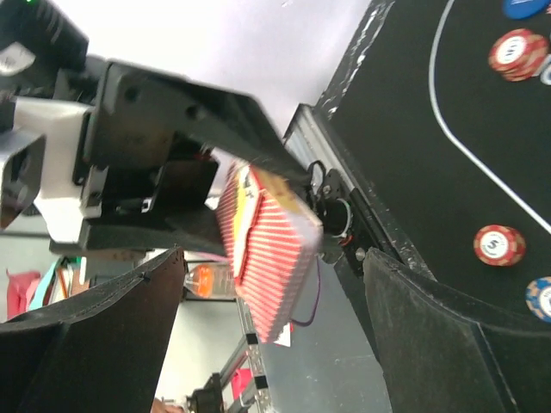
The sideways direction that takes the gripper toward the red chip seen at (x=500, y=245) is right.
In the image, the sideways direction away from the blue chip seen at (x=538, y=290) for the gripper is left.
